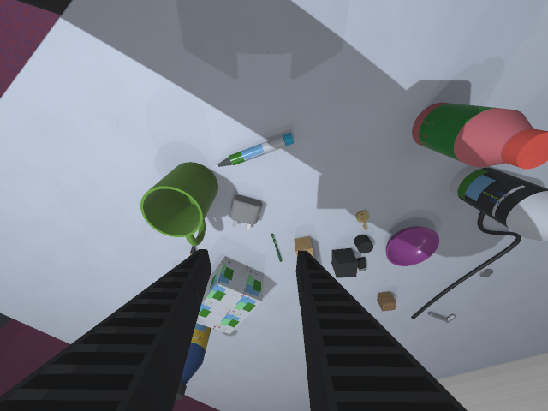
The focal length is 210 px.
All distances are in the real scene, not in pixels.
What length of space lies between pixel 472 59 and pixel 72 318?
0.856m

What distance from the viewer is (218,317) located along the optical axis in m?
0.378

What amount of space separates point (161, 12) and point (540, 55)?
424mm

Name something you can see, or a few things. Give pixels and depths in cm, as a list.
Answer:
- cap (363, 244): 34.9 cm
- bottle (481, 135): 18.9 cm
- mug (178, 207): 30.4 cm
- plug (245, 211): 31.1 cm
- block (344, 263): 35.1 cm
- key (362, 217): 34.2 cm

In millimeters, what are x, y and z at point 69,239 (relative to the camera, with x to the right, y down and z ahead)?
(-361, 60, 365)

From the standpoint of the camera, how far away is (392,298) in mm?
427

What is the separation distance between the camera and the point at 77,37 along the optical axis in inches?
8.87

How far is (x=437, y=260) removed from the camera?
0.398 m

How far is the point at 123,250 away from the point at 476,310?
0.768m

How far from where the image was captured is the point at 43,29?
721 millimetres

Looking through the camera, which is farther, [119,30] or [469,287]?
[469,287]

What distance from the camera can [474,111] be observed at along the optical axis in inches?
8.01

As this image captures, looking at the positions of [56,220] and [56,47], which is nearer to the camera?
[56,47]

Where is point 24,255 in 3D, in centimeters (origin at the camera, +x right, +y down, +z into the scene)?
(-46.3, 9.3, 38.4)

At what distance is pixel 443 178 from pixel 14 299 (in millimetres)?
862

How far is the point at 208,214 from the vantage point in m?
0.341

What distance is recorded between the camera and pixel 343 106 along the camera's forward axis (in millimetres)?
262

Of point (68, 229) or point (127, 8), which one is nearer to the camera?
point (127, 8)
